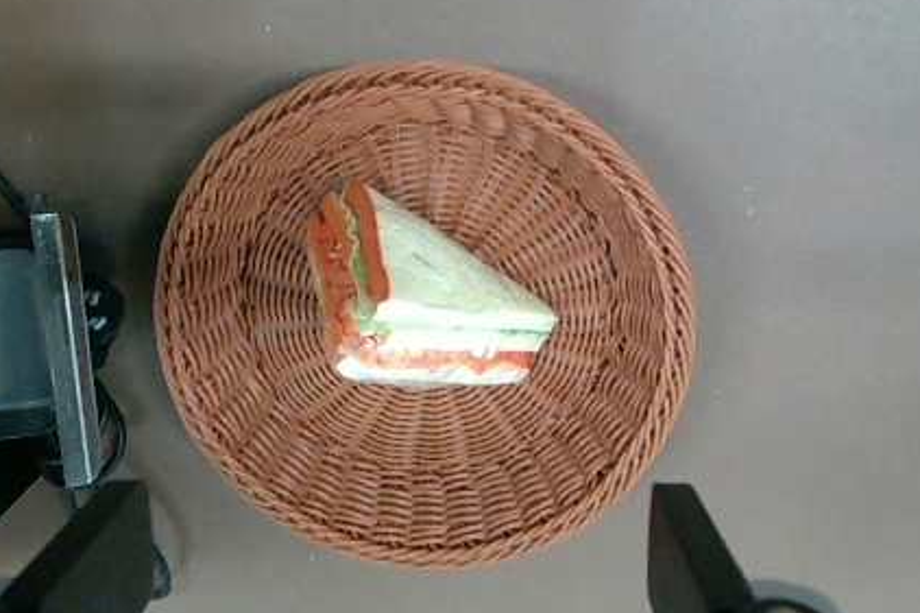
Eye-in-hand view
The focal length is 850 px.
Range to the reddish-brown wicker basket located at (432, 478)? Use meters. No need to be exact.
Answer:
0.52 meters
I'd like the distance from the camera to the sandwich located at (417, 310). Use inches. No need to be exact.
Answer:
15 inches
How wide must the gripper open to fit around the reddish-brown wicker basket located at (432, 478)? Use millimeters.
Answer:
291 millimeters
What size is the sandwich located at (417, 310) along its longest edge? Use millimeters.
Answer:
134 millimeters
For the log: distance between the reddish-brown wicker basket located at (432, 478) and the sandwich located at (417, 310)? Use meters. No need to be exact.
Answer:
0.18 meters
